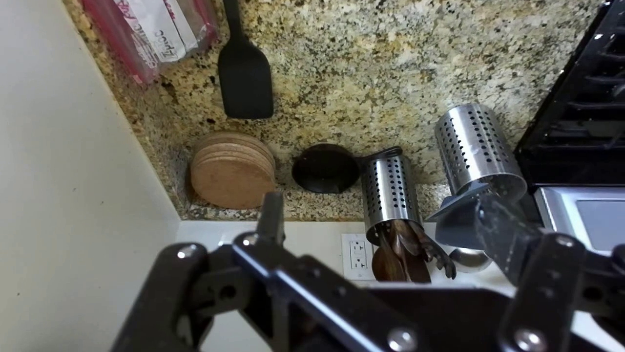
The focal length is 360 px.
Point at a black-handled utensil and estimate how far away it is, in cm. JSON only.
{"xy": [244, 69], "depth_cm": 64.1}
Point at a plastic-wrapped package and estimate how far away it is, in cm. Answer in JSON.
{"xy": [155, 31], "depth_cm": 51.1}
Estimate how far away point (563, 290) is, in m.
0.09
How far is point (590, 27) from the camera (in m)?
0.58
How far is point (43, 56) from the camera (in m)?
0.43
